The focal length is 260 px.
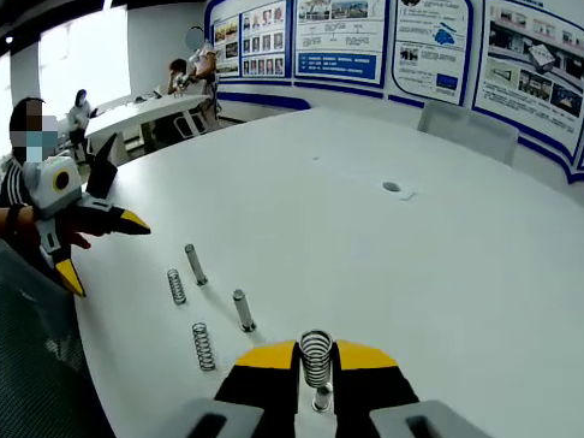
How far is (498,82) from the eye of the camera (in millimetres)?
1197

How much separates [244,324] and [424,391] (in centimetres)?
19.2

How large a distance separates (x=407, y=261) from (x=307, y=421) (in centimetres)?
24.4

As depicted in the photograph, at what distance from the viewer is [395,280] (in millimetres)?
294

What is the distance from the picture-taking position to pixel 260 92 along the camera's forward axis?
3177mm

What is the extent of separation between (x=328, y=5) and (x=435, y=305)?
9.190ft

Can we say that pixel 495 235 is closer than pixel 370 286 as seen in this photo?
No

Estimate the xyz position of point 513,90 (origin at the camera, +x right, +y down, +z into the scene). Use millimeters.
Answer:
(1578, -964, 1129)

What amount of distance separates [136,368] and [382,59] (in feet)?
8.059

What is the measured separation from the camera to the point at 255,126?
2.971 ft

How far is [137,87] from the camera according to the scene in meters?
3.281

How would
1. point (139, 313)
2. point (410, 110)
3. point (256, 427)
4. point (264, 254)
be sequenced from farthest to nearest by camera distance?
point (410, 110), point (264, 254), point (139, 313), point (256, 427)

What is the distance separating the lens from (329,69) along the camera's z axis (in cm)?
227.0

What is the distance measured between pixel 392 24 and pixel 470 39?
2.280ft

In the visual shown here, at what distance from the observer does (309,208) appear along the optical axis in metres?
0.433

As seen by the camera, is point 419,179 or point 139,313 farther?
point 419,179

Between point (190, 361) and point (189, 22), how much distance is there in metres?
5.106

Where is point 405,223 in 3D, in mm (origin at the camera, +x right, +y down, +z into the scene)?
(189, 7, 394)

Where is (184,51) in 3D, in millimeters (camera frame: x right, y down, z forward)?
(-2007, -2980, 3524)

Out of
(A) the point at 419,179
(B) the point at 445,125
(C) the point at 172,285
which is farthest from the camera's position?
(B) the point at 445,125

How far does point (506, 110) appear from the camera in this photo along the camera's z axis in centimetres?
124.8

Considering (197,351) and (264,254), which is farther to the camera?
(264,254)

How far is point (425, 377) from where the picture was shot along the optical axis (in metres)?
0.186
